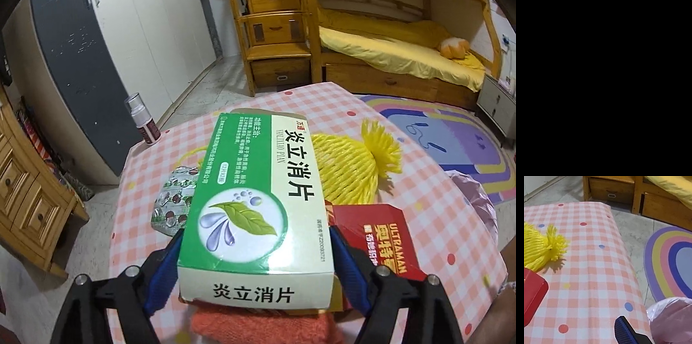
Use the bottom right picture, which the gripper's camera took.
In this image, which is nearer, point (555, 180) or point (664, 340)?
point (664, 340)

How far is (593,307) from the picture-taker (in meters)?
0.22

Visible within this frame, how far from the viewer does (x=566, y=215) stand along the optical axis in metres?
0.39

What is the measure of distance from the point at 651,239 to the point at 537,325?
3.314 ft

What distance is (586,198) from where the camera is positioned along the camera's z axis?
1393mm

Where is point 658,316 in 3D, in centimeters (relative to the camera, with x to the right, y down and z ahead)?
(14.6, 14.8, 41.8)

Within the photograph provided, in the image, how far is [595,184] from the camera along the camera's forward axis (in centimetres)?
133.6

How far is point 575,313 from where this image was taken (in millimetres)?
205

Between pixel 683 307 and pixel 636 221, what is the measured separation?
901 mm

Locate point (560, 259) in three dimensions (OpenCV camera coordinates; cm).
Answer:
(-8.2, -0.2, 27.7)

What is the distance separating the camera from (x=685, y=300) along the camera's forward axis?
427 millimetres

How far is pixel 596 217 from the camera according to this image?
39.8 centimetres

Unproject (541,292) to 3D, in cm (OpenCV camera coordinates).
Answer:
(-9.3, 4.5, 21.5)

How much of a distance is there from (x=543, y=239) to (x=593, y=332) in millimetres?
168

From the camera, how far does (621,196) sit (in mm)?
1373

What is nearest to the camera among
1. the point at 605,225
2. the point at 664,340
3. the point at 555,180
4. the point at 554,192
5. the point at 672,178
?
the point at 605,225

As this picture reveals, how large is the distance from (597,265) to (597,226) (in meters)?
0.12

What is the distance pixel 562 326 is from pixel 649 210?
124.2cm

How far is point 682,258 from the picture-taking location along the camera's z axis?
983mm

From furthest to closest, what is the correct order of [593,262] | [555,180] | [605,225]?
1. [555,180]
2. [605,225]
3. [593,262]

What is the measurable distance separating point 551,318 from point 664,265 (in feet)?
2.73

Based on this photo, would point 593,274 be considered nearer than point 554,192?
Yes

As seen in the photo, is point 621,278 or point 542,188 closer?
point 621,278
